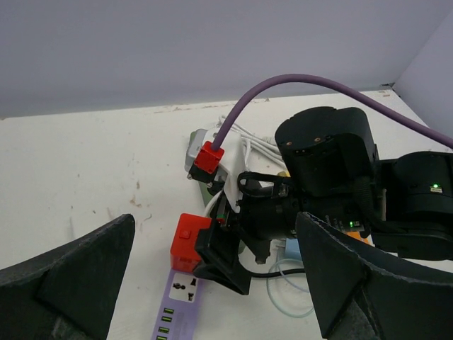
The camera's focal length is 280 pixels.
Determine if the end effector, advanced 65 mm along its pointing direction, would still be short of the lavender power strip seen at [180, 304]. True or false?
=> False.
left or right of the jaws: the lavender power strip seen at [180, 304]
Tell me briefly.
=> The answer is left.
